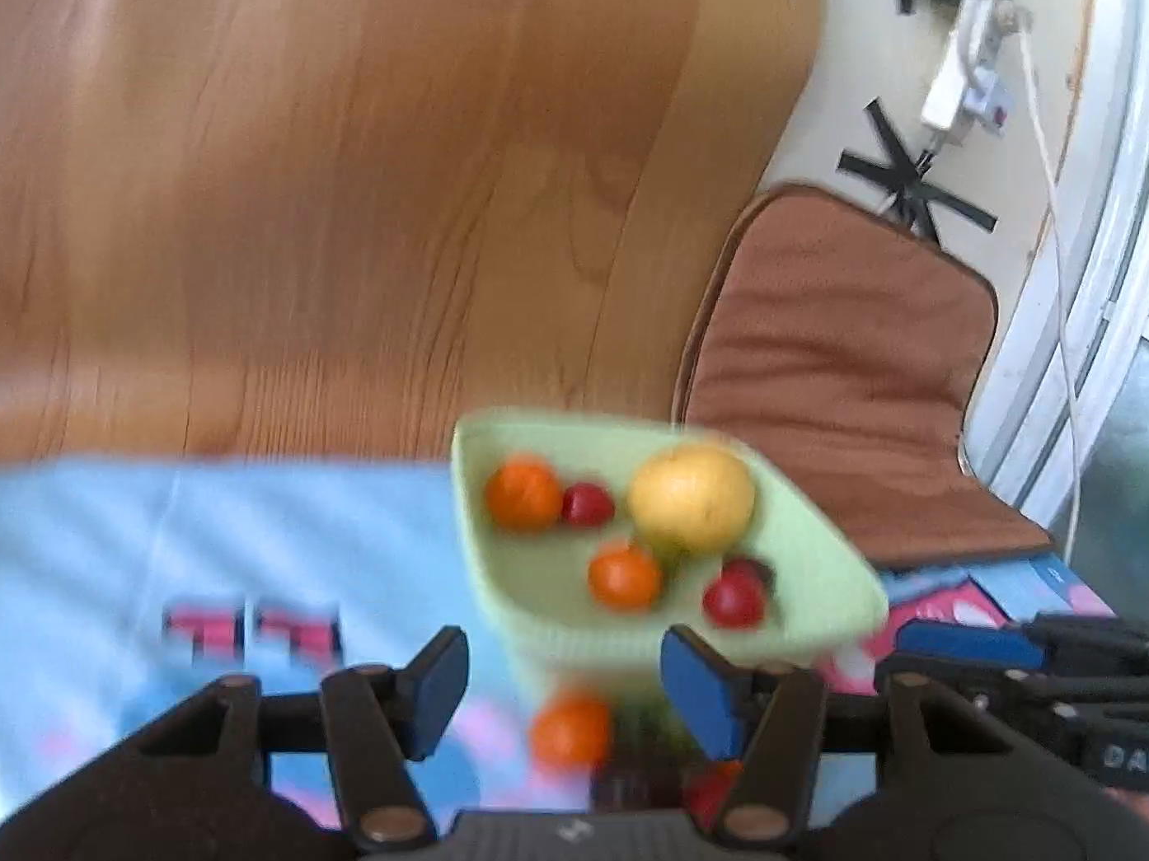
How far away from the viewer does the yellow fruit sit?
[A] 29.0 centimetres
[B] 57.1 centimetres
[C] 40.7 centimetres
[A]
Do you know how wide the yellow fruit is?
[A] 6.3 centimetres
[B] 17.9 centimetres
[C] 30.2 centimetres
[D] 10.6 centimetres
[A]
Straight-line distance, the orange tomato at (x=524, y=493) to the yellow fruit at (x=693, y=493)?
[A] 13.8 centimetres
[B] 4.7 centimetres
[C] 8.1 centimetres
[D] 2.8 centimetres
[C]
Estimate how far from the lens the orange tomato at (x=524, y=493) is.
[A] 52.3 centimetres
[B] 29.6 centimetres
[B]
